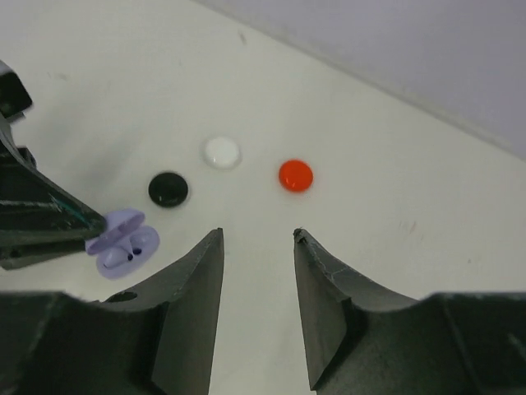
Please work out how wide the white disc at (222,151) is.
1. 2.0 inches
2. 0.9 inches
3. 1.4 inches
1
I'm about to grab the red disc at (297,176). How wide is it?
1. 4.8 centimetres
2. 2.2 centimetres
1
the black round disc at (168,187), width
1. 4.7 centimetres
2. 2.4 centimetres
1
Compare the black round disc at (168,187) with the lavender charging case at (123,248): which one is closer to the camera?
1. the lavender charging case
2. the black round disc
1
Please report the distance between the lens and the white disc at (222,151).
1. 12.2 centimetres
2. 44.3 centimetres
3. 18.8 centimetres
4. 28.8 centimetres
2
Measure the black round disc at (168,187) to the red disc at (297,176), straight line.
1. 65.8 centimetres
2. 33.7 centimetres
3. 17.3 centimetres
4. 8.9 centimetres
3
